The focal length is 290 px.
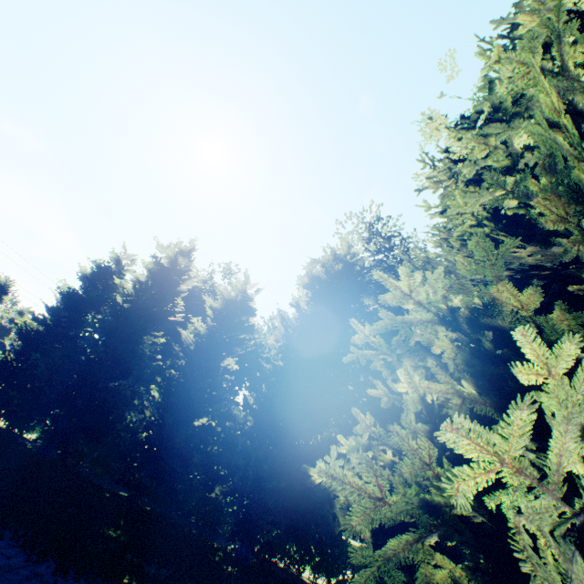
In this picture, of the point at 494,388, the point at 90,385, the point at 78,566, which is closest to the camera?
the point at 494,388

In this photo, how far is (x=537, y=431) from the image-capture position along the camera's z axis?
405cm

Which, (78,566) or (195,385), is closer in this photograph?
(78,566)

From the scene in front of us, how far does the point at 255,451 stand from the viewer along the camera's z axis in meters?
10.7

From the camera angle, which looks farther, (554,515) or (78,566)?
(78,566)

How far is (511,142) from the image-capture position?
6.86 meters

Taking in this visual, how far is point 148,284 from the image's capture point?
16.7 metres

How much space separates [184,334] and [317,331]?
286 inches

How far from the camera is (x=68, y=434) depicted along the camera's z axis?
43.4 ft

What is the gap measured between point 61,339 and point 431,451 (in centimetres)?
2042

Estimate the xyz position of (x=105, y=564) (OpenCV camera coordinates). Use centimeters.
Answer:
(-438, 639, 685)

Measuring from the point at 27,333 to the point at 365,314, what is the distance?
67.2 ft

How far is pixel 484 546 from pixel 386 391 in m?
4.40

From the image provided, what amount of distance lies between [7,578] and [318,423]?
9.67 meters

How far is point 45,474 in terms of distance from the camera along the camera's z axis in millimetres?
11336

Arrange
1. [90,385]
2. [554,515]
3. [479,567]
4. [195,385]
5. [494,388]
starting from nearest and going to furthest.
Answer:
1. [554,515]
2. [479,567]
3. [494,388]
4. [195,385]
5. [90,385]

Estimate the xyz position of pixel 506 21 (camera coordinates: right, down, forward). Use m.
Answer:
(6.52, -8.21, 8.86)

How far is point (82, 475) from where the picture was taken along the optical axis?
13445 millimetres

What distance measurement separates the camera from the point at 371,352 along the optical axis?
814 cm

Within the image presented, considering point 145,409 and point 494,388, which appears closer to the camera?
point 494,388

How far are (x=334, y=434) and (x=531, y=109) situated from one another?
74.0 feet

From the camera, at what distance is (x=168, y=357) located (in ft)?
111

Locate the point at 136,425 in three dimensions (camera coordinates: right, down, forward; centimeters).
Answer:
(-693, 596, 1301)
